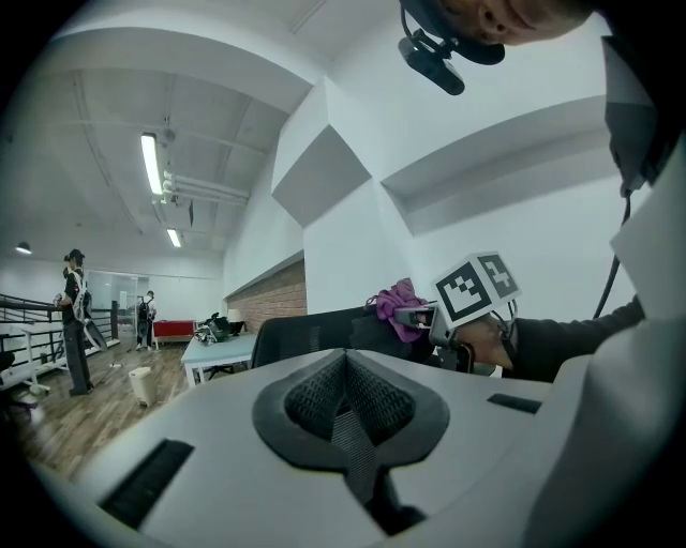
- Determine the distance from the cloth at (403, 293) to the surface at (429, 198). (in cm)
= 40.6
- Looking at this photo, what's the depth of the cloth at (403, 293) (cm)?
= 29.6
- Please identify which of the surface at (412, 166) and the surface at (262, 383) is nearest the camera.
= surface at (262, 383)
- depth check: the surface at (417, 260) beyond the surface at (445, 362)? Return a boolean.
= True
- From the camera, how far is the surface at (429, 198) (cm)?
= 49.7
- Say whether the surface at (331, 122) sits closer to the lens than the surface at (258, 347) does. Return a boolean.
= False
